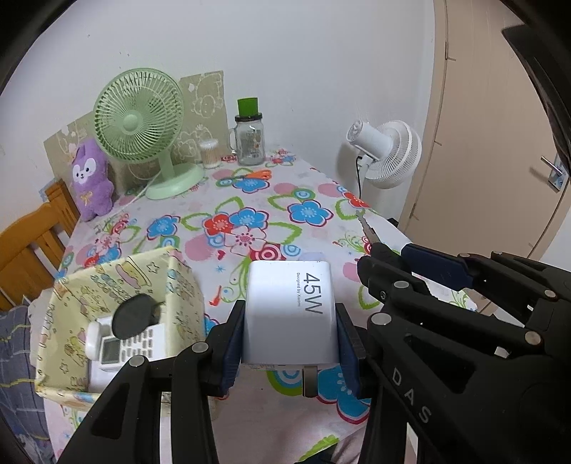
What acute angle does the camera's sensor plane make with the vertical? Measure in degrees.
41 deg

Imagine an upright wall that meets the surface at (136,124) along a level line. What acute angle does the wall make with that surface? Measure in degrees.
7 deg

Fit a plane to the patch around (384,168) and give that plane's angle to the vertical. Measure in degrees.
25 deg

